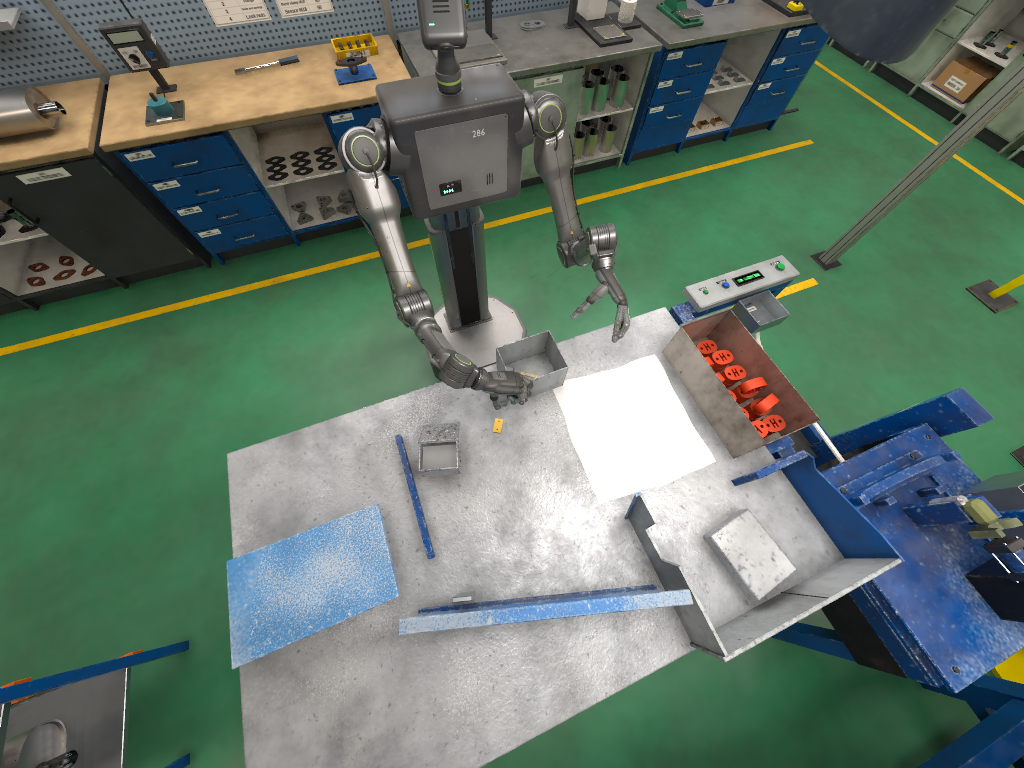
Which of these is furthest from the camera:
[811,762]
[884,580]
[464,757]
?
[811,762]

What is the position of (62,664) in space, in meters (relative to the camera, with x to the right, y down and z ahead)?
(-1.936, 1.208, 1.545)

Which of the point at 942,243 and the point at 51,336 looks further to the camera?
the point at 942,243

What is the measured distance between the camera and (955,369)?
2.30 meters

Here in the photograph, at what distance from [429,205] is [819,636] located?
6.595 ft

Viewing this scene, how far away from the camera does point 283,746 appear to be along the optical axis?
2.859 ft

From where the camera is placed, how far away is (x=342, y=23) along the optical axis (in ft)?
7.33

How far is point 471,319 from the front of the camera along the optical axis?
6.589 ft

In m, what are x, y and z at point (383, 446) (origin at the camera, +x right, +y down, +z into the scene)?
(-0.431, 0.209, 1.202)

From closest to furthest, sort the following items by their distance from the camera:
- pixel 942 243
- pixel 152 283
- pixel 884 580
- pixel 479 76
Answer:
pixel 479 76 → pixel 884 580 → pixel 152 283 → pixel 942 243

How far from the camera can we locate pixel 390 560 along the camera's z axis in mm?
1001

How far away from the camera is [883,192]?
306.3 cm

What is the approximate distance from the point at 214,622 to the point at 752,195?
4504 millimetres

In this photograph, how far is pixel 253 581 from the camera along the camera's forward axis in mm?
970

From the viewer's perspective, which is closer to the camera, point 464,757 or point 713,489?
point 464,757

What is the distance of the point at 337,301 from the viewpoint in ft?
7.96

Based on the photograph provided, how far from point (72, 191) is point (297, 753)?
2814 millimetres

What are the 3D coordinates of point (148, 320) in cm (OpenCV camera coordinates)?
(-235.7, -41.2, 232.6)

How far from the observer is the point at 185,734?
4.776 feet

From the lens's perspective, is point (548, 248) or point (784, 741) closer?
point (784, 741)

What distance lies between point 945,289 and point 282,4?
4746 mm

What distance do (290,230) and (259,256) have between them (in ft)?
1.05

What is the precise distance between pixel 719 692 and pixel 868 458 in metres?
1.18
